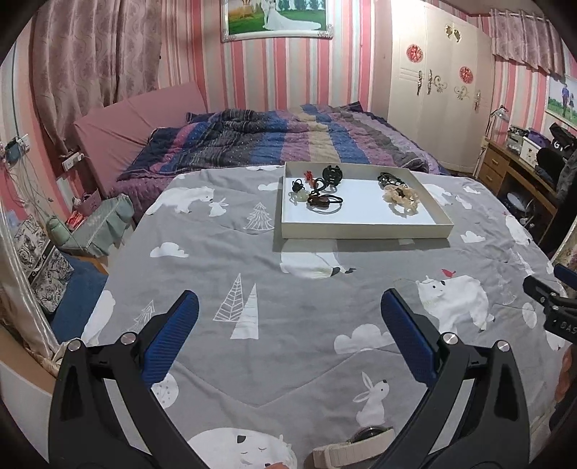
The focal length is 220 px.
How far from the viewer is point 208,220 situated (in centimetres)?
41.0

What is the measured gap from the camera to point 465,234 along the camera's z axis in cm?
37.1

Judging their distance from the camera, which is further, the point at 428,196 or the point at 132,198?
the point at 132,198

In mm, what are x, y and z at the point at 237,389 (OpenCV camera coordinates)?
(-54, 170, 190)

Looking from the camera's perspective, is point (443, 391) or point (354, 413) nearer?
point (443, 391)

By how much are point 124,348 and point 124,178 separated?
1538 millimetres

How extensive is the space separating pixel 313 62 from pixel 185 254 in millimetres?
2826

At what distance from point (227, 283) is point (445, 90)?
287.8 cm

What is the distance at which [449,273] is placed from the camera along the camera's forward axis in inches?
11.80

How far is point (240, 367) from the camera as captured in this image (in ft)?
0.692

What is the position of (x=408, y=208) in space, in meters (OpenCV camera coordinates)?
(0.261, -0.048, 0.430)

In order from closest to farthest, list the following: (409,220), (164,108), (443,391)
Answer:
(443,391)
(409,220)
(164,108)

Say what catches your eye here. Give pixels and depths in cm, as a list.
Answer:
- grey quilt (296, 299): 28.2 cm

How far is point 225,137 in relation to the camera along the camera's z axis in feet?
5.008

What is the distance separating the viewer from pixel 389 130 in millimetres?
1709

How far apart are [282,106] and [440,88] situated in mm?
1999

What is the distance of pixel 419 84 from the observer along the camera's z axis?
1721mm

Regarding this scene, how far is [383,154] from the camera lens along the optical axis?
119.6 cm
